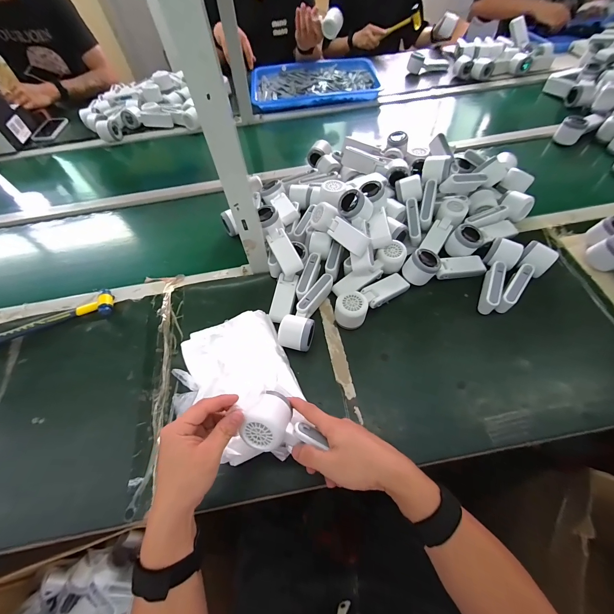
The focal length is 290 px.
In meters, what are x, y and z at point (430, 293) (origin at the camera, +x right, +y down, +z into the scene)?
(0.245, -0.027, 0.573)

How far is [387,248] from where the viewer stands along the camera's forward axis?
22.60 inches

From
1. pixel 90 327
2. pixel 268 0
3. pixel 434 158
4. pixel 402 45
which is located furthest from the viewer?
pixel 402 45

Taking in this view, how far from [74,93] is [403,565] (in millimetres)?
1759

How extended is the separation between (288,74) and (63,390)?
4.226ft

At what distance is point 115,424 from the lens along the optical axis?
47.8cm

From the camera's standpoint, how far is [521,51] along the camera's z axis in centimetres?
104.9

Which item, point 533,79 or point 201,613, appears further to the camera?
point 533,79

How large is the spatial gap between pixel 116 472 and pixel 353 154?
795 millimetres

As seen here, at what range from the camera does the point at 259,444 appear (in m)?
0.35

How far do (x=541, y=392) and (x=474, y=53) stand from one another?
4.315 ft

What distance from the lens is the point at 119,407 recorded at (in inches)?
19.33

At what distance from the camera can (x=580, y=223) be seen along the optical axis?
2.092 ft

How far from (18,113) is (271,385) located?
1329 mm

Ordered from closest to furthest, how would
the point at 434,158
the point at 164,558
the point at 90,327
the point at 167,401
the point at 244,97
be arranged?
the point at 164,558, the point at 167,401, the point at 90,327, the point at 434,158, the point at 244,97

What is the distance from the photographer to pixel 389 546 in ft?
1.58

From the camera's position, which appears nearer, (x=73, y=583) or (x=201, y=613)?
(x=201, y=613)

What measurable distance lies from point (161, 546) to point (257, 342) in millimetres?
284

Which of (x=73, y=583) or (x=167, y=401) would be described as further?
(x=73, y=583)

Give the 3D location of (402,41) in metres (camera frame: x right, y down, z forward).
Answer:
(0.460, -1.284, 1.407)

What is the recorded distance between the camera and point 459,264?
58.2 cm

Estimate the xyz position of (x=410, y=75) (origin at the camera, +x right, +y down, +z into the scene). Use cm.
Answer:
(41.4, -92.4, 116.3)

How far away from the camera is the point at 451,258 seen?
0.59m
